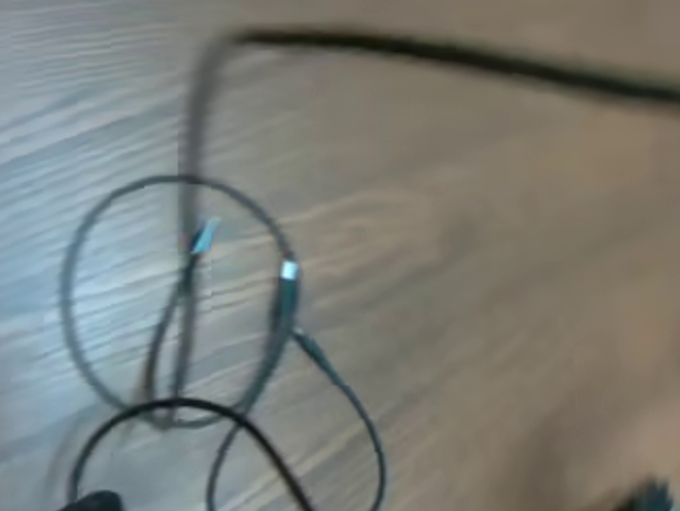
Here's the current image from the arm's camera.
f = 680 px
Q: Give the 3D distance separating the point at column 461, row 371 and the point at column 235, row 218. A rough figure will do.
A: ~22 centimeters
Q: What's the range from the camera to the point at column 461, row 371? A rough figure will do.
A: ~57 centimeters
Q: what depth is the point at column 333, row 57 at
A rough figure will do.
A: ~56 centimeters
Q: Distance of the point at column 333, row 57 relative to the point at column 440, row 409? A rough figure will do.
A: ~30 centimeters
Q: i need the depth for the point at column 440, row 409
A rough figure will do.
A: ~56 centimeters
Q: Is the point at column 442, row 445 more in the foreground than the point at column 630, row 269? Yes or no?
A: yes
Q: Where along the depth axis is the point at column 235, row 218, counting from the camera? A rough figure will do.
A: ~51 centimeters
